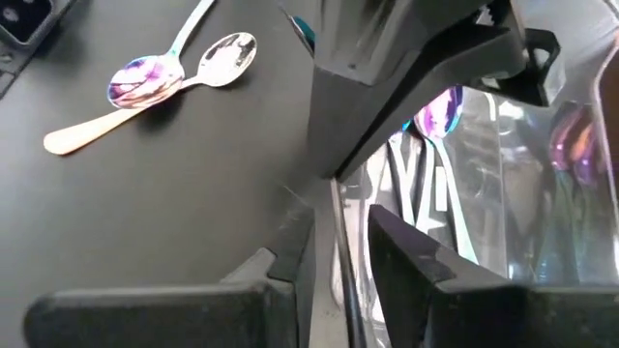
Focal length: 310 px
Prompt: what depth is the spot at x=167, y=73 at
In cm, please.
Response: The camera is 24.8cm from the spot at x=167, y=73.

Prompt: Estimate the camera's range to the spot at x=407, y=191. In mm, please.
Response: 270mm or so.

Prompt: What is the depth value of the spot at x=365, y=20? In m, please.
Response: About 0.103m from the camera.

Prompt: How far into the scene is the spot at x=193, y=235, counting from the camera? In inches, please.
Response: Roughly 9.1in.

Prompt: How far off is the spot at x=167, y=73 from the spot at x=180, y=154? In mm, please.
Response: Roughly 66mm.

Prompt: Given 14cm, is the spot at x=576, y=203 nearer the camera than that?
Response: No

